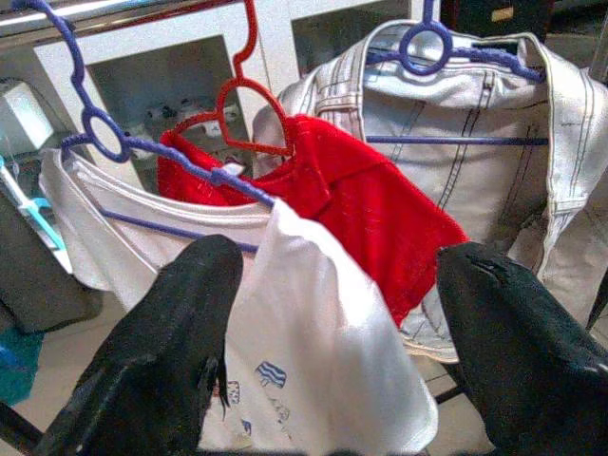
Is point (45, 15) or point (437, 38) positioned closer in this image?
point (45, 15)

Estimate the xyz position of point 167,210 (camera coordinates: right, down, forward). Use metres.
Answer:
(-0.111, -0.013, 0.305)

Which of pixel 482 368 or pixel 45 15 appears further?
pixel 45 15

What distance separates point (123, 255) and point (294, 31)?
0.600m

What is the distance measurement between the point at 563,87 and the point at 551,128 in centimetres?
3.0

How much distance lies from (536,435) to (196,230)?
0.913 feet

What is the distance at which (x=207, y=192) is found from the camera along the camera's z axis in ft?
1.029

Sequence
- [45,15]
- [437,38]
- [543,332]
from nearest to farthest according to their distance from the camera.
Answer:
[543,332], [45,15], [437,38]

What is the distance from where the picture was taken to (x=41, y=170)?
0.322 metres

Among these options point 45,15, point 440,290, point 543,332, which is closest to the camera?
point 543,332

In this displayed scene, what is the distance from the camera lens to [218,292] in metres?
0.085

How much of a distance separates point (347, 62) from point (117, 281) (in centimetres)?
28.7

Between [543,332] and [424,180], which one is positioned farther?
[424,180]

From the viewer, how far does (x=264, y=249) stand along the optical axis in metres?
0.264

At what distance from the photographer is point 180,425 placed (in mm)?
68

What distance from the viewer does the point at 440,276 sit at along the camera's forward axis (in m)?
0.104

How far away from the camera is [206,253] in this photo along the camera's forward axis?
0.290ft

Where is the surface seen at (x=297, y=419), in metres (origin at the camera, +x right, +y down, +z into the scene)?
(-0.009, 0.176, 0.353)

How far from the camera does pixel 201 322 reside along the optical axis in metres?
0.073

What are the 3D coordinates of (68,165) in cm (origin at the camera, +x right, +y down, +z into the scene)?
(-20.2, -5.2, 32.4)

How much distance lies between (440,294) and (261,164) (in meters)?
0.244

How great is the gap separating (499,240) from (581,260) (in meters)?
0.081

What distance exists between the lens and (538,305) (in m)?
0.069
